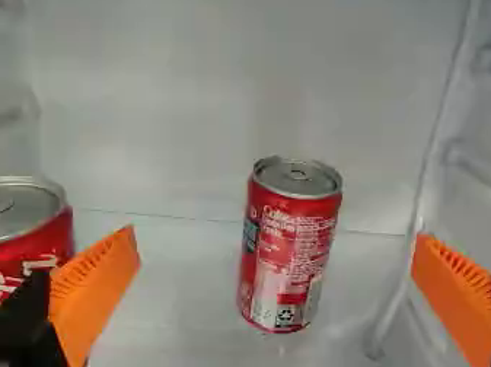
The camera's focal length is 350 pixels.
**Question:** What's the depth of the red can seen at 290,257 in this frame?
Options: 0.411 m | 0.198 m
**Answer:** 0.198 m

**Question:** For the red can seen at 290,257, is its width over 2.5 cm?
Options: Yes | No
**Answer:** Yes

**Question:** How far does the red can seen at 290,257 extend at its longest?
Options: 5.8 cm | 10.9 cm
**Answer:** 10.9 cm

